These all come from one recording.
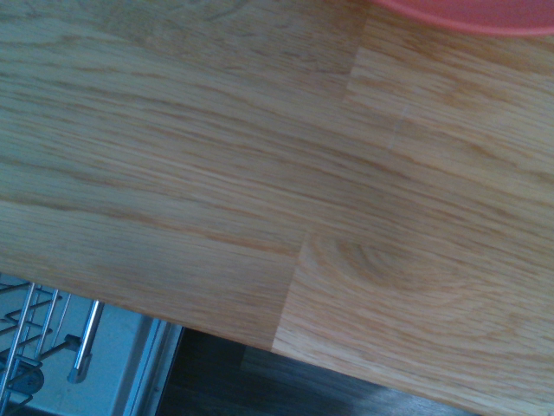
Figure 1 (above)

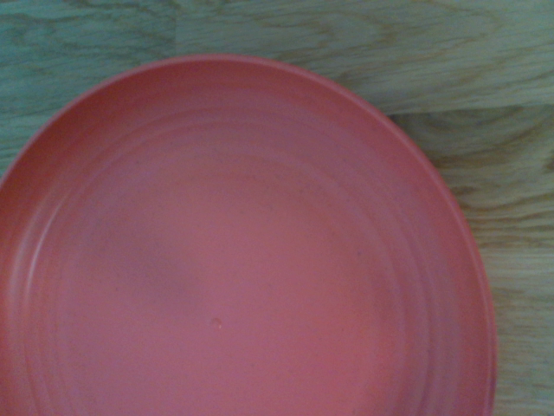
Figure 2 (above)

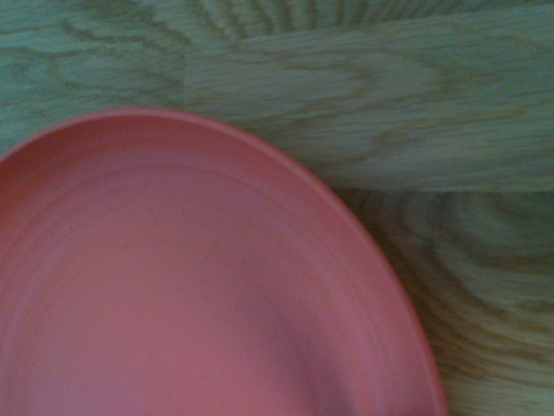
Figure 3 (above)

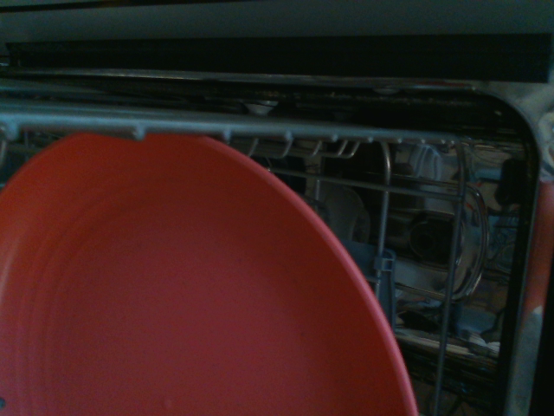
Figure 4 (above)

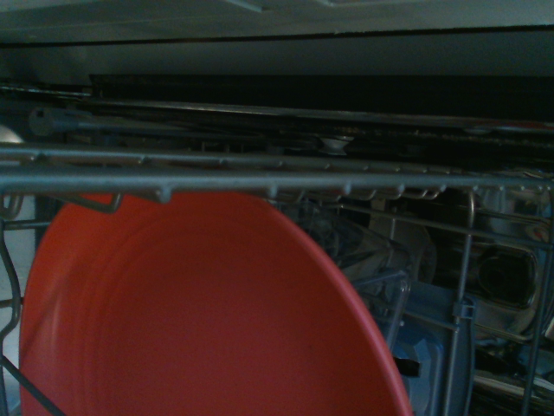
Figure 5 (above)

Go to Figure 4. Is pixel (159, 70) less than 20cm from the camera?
No.
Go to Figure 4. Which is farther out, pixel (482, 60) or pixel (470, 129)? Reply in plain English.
The farther one is pixel (470, 129).
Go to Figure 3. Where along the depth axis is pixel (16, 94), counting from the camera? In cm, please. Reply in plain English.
Looks like 23cm.
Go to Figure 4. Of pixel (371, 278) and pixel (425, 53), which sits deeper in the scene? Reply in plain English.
Pixel (371, 278), by depth.
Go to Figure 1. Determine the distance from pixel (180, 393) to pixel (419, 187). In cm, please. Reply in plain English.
The distance is about 96cm.
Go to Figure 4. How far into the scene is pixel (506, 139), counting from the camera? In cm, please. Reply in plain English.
I'd estimate 32cm.
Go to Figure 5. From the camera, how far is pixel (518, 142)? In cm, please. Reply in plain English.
33cm, roughly.
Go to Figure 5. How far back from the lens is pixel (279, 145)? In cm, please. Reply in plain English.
About 46cm from the camera.
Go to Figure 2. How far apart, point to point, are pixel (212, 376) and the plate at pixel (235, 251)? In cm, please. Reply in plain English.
approx 5cm
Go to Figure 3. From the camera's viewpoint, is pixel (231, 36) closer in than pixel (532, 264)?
No.
